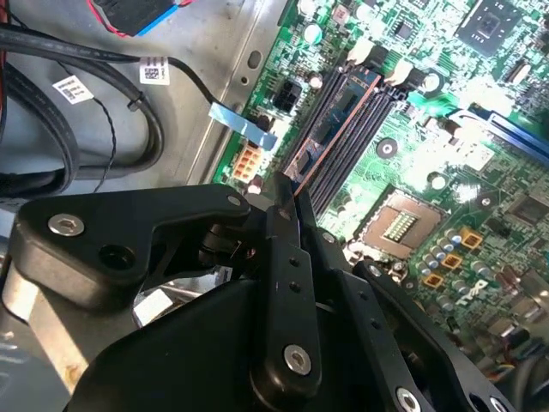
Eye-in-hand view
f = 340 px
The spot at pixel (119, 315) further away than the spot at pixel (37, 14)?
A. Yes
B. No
B. No
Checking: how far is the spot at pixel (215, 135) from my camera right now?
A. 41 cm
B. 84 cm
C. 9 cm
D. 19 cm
D. 19 cm
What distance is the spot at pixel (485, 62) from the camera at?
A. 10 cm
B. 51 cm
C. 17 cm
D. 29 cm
C. 17 cm
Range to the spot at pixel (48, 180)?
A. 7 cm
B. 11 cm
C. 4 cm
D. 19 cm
D. 19 cm
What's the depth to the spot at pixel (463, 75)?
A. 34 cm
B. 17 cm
B. 17 cm
